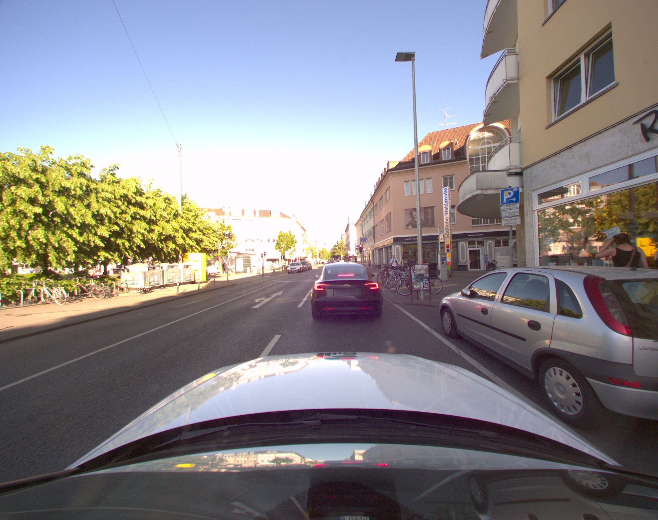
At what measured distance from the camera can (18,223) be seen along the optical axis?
31.0 feet

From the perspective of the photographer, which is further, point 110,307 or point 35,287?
point 35,287

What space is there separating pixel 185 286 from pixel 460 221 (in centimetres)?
2523

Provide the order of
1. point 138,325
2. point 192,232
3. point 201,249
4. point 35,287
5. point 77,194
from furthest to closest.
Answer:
point 201,249 → point 192,232 → point 77,194 → point 35,287 → point 138,325

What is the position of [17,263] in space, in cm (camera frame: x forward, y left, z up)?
(1019, 1311, -21)

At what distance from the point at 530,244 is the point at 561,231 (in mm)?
1032

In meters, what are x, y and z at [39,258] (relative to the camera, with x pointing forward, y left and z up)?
(10.52, 12.55, 0.00)

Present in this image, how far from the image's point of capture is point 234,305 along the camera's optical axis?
29.3 feet

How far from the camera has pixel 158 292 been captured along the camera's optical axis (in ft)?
47.1

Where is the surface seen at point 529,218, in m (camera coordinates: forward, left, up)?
(8.36, -6.64, 1.35)

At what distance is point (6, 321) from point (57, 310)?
1.74 m

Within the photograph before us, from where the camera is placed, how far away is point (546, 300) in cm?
257

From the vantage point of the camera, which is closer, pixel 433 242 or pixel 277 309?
pixel 277 309

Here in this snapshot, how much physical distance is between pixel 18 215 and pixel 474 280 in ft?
52.0

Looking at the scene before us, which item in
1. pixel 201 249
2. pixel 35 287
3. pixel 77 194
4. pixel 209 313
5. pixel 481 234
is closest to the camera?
pixel 209 313

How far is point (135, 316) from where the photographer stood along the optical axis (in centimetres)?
813

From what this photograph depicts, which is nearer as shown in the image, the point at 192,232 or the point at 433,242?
the point at 192,232

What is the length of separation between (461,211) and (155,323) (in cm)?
1329

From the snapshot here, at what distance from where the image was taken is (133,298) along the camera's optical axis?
1203 cm

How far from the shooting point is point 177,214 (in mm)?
18437

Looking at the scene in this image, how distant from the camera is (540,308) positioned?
2.61 m

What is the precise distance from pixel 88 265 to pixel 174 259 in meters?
7.49

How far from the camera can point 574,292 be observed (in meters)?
2.32
